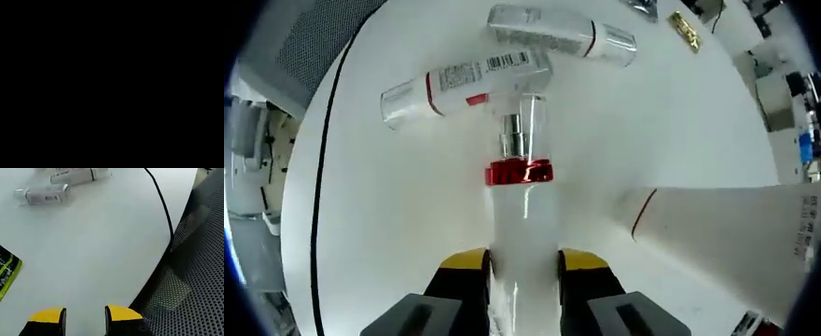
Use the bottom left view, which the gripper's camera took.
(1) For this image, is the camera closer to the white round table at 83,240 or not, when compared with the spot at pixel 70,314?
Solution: no
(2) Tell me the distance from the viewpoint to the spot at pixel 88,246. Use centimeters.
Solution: approx. 18.4 cm
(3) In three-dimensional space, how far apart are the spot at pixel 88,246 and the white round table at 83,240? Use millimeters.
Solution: approx. 12 mm
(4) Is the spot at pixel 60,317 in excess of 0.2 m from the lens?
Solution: no
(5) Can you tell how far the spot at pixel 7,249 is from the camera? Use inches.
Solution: approx. 7.2 in
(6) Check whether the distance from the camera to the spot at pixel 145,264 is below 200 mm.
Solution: yes
